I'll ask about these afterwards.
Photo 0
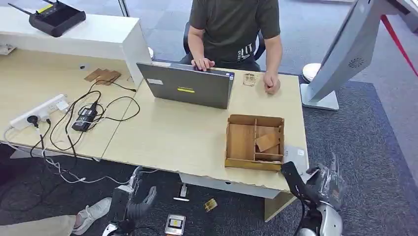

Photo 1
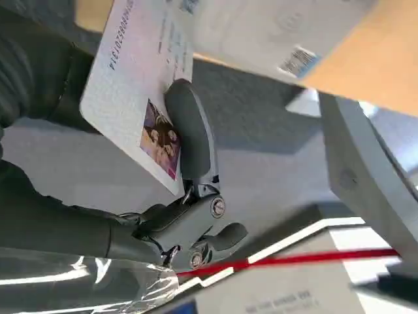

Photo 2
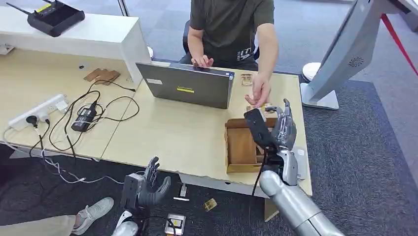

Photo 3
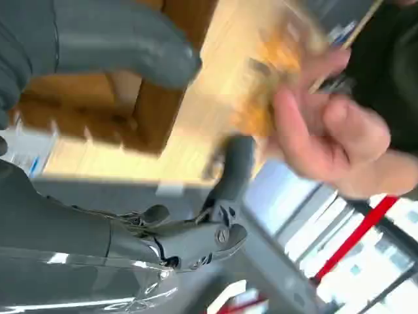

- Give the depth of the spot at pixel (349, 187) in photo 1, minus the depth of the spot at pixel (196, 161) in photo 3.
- 647 mm
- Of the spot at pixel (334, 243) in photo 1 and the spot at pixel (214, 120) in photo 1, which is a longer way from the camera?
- the spot at pixel (334, 243) in photo 1
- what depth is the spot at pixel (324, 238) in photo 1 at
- 2709 mm
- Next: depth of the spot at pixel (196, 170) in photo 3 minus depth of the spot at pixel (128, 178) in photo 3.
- 90 mm
